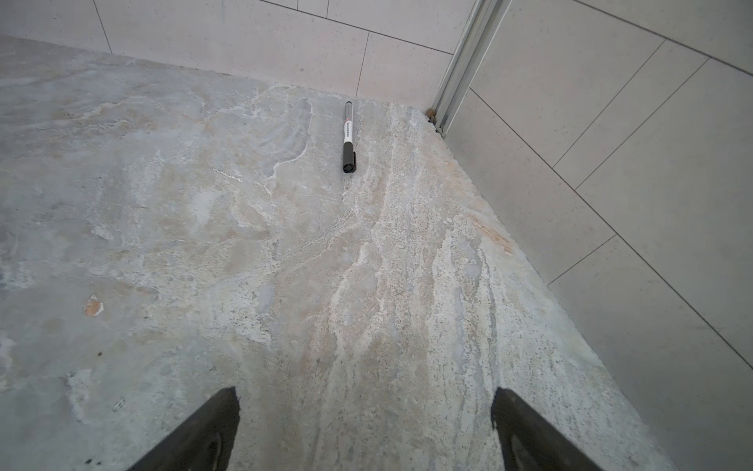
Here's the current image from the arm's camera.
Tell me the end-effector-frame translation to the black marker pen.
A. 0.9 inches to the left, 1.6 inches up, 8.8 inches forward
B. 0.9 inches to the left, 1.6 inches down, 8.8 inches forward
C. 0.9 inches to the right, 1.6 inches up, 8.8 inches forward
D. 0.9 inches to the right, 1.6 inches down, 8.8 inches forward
A

